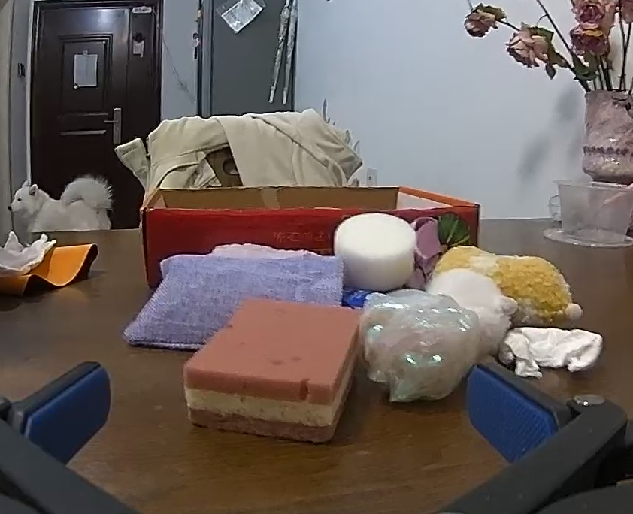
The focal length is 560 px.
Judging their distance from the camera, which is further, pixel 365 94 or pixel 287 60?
pixel 287 60

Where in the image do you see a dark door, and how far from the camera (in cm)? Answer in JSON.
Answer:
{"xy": [95, 80], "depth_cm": 438.1}

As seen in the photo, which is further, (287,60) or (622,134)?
(287,60)

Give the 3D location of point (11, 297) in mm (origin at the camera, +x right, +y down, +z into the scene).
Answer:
(-261, 38, 432)

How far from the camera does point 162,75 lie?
4.539 metres

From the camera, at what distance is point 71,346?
340 mm

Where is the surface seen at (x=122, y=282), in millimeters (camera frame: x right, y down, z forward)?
(-181, 25, 503)

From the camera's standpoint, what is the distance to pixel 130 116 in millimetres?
4533

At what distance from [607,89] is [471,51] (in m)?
0.665

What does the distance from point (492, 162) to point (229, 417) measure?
1290 mm

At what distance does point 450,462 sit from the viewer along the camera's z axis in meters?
0.227

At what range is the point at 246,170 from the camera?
1335 millimetres

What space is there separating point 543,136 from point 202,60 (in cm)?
237.5

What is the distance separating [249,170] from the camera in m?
1.338

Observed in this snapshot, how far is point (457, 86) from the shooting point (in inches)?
60.53

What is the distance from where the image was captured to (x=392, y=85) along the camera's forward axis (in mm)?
1949

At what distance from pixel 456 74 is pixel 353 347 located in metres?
1.430

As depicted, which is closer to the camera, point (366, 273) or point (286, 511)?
point (286, 511)
